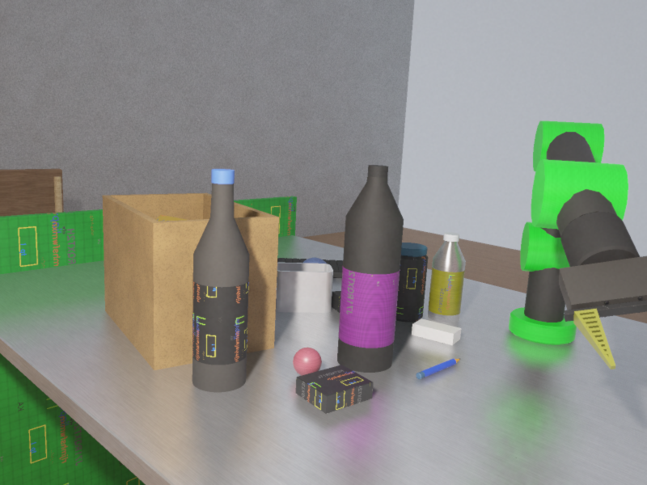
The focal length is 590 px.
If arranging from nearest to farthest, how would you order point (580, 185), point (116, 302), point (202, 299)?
point (580, 185) < point (202, 299) < point (116, 302)

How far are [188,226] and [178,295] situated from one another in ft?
0.337

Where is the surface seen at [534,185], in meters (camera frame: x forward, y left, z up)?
(0.812, -0.292, 0.079)

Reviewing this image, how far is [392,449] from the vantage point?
68.5 cm

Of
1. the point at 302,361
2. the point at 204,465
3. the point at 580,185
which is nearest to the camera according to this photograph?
the point at 204,465

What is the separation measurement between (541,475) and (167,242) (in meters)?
0.562

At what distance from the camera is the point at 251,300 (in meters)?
0.927

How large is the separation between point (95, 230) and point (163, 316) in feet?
2.285

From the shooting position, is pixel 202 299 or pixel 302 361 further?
pixel 302 361

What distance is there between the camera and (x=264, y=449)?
67.1 cm

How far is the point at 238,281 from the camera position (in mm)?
784

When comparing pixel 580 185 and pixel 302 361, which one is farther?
pixel 302 361

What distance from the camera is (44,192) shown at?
233.8 cm

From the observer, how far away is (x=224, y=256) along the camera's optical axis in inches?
30.22

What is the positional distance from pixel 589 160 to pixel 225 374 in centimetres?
59.2

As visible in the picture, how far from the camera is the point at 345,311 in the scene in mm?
893

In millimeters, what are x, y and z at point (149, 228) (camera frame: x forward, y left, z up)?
(834, 248, 20)

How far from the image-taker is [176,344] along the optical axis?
872 mm

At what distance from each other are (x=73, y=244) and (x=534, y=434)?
44.44 inches

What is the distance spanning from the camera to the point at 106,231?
3.460 ft

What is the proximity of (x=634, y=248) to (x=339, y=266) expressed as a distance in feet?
2.870

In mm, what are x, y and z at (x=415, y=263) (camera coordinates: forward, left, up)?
(1105, -173, -40)
